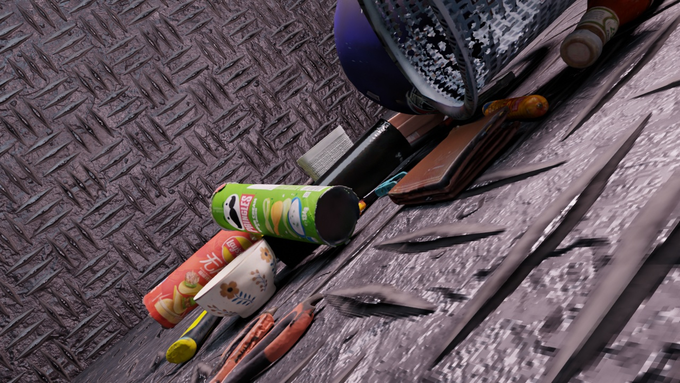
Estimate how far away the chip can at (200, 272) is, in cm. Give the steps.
Opposite edges: (152, 317), (247, 232)
Real span parallel to the image plane ≈ 20.1 cm
Span in pixels = √((247 - 152)² + (317 - 232)²) = 127 px
Focal length ≈ 490 px
Depth = focal length × real span / span in pixels = 490 × 20.1 / 127 = 77.6 cm
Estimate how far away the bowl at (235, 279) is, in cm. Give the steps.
Opposite edges: (207, 311), (273, 251)
Real span parallel to the image plane ≈ 11.2 cm
Span in pixels = √((273 - 207)² + (311 - 251)²) = 89 px
Depth = focal length × real span / span in pixels = 490 × 11.2 / 89 = 61.7 cm
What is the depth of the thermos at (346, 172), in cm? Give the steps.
Opposite edges: (400, 131), (276, 256)
Real span parallel to the image plane ≈ 25.6 cm
Span in pixels = √((400 - 276)² + (256 - 131)²) = 176 px
Depth = focal length × real span / span in pixels = 490 × 25.6 / 176 = 71.3 cm
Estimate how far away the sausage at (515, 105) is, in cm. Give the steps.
Opposite edges: (483, 113), (548, 104)
Real span parallel to the image plane ≈ 6.8 cm
Span in pixels = √((548 - 483)² + (113 - 104)²) = 66 px
Depth = focal length × real span / span in pixels = 490 × 6.8 / 66 = 50.5 cm
